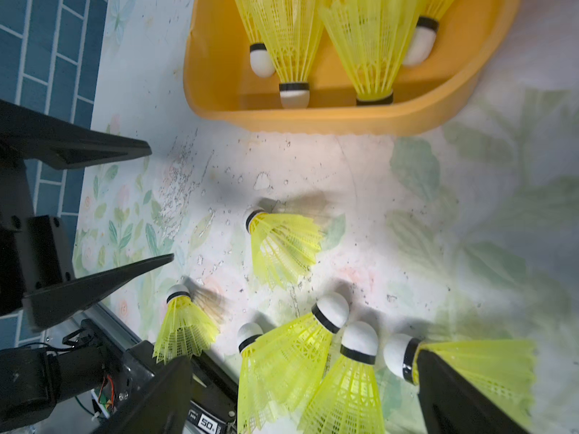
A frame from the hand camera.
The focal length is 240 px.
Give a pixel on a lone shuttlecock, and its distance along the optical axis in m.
(x=285, y=244), 0.224 m
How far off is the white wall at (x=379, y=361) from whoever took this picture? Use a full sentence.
This photo doesn't show any white wall.
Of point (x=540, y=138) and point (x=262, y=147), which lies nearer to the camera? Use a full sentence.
When point (x=540, y=138) and point (x=262, y=147) are compared by distance to the camera, the closer is point (x=540, y=138).
